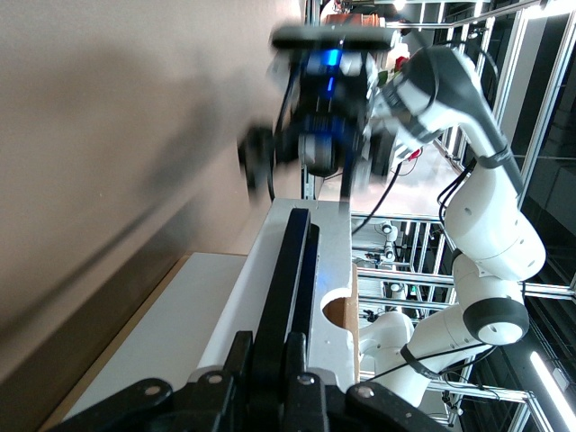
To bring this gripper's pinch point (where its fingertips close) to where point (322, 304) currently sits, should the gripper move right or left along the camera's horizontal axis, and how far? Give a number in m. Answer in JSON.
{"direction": "right", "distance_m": 0.030}

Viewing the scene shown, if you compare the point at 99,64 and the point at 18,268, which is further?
the point at 99,64

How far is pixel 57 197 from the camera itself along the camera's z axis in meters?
0.232

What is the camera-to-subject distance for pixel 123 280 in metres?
0.316

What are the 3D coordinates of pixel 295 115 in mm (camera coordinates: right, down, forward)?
(5, -99, 330)

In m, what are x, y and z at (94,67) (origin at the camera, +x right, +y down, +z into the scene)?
(-0.146, -0.114, 0.258)

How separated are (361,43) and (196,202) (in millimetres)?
277

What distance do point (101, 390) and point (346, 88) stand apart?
0.319 metres

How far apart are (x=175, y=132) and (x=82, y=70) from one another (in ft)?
0.481

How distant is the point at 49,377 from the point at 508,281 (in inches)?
24.63

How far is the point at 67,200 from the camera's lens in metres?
0.243

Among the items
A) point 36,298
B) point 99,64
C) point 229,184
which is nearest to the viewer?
point 36,298

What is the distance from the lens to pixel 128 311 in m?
0.329

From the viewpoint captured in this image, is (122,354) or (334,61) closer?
(122,354)

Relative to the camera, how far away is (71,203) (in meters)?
0.246

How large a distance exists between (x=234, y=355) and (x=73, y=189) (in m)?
0.187

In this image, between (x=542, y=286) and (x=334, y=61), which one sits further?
(x=542, y=286)

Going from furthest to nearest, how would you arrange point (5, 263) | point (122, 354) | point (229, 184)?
point (229, 184), point (122, 354), point (5, 263)

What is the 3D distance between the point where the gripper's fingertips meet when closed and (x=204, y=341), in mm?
162

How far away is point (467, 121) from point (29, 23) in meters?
0.423

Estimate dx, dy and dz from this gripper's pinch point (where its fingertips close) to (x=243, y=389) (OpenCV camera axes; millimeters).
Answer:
(-8, 2, -32)

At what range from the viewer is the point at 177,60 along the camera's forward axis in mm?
381

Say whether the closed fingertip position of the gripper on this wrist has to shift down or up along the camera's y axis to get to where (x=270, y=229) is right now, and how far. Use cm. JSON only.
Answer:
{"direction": "up", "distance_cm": 5.5}

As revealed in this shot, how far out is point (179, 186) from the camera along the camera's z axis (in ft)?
1.350

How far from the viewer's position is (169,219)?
39.5cm

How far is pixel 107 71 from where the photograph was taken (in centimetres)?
27.2

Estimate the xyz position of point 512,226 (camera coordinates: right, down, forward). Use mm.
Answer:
(323, 9, 504)
